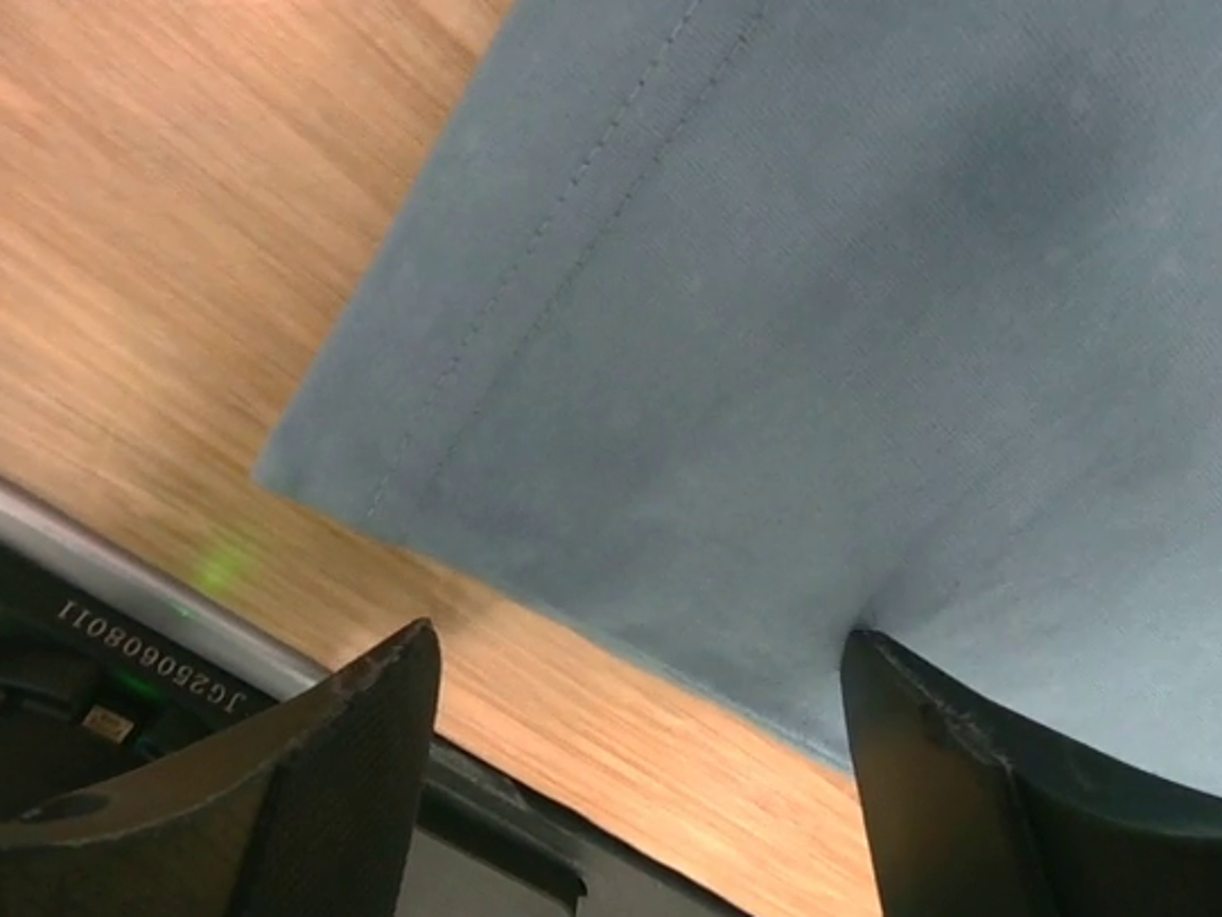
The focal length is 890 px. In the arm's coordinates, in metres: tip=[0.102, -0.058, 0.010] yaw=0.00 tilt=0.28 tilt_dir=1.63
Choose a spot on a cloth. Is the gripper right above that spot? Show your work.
Cloth: pixel (947, 321)
Where the gripper would land: (646, 635)
Offset right in the image ≈ 0.040 m
Offset up in the image ≈ 0.057 m
Image right, in the arm's axes = (cos(yaw), sin(yaw)) = (cos(0.00), sin(0.00)) = (1.000, 0.000)
Image up, in the arm's axes = (-sin(yaw), cos(yaw)) = (0.000, 1.000)
Move = offset right * image right + offset up * image up = 0.040 * (1.000, 0.000) + 0.057 * (0.000, 1.000) = (0.040, 0.057) m
Target = tip + move = (0.102, -0.058) + (0.040, 0.057) = (0.142, -0.001) m
Distance to move = sqrt(0.040^2 + 0.057^2) = 0.070 m
Lined up (within 0.02 m)? 0.070 >= 0.02, so no
